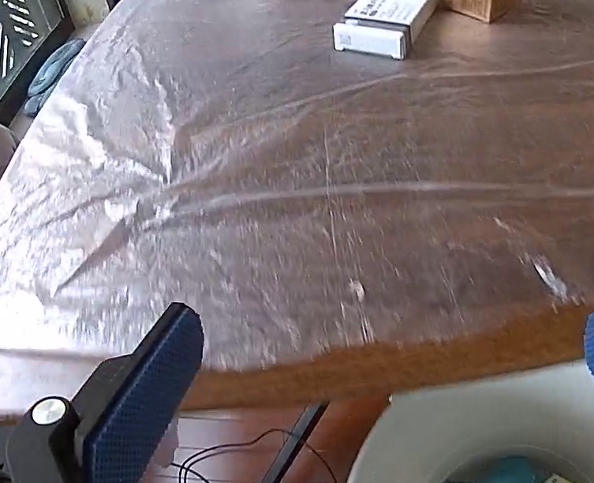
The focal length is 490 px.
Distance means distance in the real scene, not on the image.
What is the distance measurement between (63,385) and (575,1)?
44.7 cm

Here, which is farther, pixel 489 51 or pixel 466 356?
pixel 489 51

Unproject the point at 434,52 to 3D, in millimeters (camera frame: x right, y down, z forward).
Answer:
(89, -126, 297)

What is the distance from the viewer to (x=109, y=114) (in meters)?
0.316

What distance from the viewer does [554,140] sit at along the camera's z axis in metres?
0.232

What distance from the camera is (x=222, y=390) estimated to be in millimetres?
189

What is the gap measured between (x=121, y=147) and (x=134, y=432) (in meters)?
0.239

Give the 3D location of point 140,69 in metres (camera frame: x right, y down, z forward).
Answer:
(-0.124, -0.126, 0.344)

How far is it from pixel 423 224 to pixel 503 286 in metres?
0.048

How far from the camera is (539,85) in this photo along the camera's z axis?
26.1cm

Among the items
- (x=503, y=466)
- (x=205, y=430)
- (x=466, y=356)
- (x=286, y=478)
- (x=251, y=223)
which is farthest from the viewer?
(x=205, y=430)

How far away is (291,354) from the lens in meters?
0.192

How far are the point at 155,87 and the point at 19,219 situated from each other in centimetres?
13.3

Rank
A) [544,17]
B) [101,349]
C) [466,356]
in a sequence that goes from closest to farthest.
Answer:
[466,356], [101,349], [544,17]

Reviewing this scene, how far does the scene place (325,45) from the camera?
0.322 m

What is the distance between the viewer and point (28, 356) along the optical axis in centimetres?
21.1

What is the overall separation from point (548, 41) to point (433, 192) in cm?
17.3

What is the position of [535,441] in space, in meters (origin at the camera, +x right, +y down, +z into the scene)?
(0.214, 0.197, 0.393)

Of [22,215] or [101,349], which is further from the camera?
[22,215]

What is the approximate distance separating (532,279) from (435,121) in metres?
0.111

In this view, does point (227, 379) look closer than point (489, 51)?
Yes

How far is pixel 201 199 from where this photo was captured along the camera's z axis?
9.73 inches

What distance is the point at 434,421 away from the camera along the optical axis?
30.4cm
